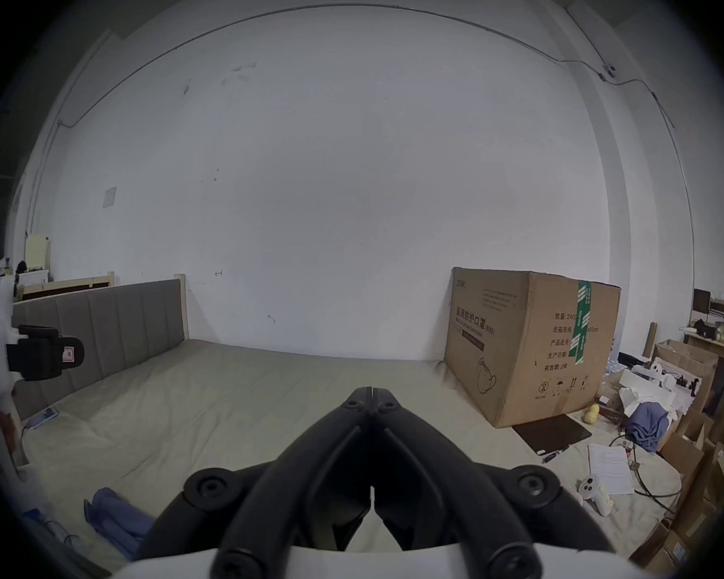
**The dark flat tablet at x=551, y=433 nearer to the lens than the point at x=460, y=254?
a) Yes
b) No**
a

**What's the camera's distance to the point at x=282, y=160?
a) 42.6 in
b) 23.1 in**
a

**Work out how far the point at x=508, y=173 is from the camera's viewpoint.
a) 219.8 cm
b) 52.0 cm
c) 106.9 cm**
c

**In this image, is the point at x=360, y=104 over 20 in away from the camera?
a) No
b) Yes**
b

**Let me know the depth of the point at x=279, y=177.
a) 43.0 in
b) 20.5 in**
a

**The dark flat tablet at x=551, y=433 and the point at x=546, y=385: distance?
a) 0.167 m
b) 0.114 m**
a

